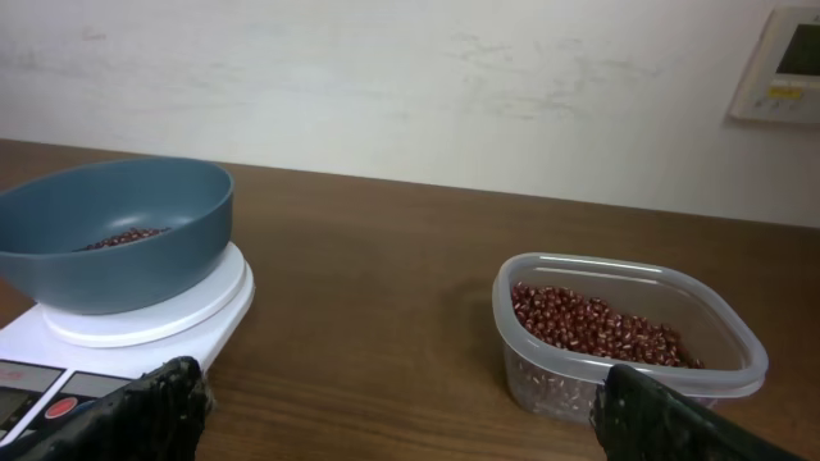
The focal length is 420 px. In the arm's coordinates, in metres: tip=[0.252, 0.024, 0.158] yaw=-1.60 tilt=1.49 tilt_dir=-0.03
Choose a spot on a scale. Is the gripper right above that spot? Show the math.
Scale: at (72, 356)
Where the gripper would land: below the image
Error right in the image ≈ -0.219 m
Error up in the image ≈ 0.132 m
Image right, in the arm's axes = (cos(yaw), sin(yaw)) = (cos(-1.60), sin(-1.60)) = (-0.029, -1.000)
Image up, in the arm's axes = (-sin(yaw), cos(yaw)) = (1.000, -0.029)
Move = error right × image right + error up × image up = -0.219 × (-0.029, -1.000) + 0.132 × (1.000, -0.029) = (0.138, 0.215) m
Goal = tip + move = (0.252, 0.024) + (0.138, 0.215) = (0.390, 0.239) m
Length of the move = √(0.138² + 0.215²) = 0.255 m
Lined up (within 0.02 m)? 0.255 ≥ 0.02, so no
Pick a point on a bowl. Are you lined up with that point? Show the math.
Bowl: at (83, 204)
Where the gripper would land: below the image
Error right in the image ≈ -0.280 m
Error up in the image ≈ 0.255 m
Image right, in the arm's axes = (cos(yaw), sin(yaw)) = (cos(-1.60), sin(-1.60)) = (-0.029, -1.000)
Image up, in the arm's axes = (-sin(yaw), cos(yaw)) = (1.000, -0.029)
Move = error right × image right + error up × image up = -0.280 × (-0.029, -1.000) + 0.255 × (1.000, -0.029) = (0.263, 0.273) m
Goal = tip + move = (0.252, 0.024) + (0.263, 0.273) = (0.515, 0.297) m
Length of the move = √(0.263² + 0.273²) = 0.379 m
Lined up (within 0.02 m)? 0.379 ≥ 0.02, so no
